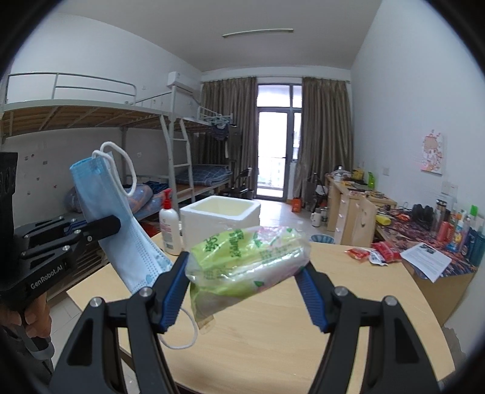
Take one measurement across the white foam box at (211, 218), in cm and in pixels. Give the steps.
Physical size ≈ 22.7 cm
Endpoints: (181, 229), (258, 202)
Size in pixels = √((258 − 181)² + (229 − 202)²) = 82 px
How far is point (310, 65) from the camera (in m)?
2.834
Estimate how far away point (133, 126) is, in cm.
216.3
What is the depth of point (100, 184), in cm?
12.8
